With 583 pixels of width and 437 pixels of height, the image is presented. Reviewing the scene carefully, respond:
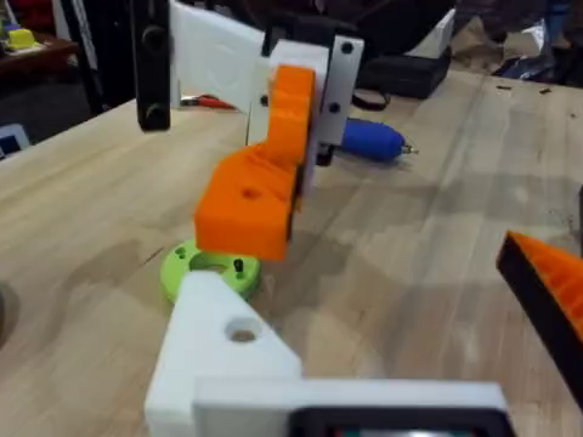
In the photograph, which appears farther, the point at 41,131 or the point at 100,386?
the point at 41,131

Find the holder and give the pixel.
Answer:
[176,273]

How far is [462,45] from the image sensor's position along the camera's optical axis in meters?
1.426

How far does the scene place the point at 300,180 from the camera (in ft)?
0.841

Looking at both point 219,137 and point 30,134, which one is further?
point 30,134

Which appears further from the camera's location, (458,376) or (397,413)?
(458,376)

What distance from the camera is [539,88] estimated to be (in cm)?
81.7

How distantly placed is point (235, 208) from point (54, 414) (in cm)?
23.8

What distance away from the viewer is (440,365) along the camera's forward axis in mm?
335

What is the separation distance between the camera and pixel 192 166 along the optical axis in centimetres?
59.0

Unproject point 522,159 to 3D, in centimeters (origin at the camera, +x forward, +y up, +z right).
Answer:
(59.5, 8.0, 31.4)

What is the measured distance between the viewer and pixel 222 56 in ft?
1.052

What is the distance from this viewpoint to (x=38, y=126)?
2.928 meters

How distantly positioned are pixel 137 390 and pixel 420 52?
0.696 meters

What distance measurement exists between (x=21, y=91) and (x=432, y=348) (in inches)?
157.55

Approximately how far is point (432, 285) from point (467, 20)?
54.67 inches

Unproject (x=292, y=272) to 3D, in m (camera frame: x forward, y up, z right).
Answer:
(0.420, -0.051, 0.001)

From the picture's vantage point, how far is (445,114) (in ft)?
2.364
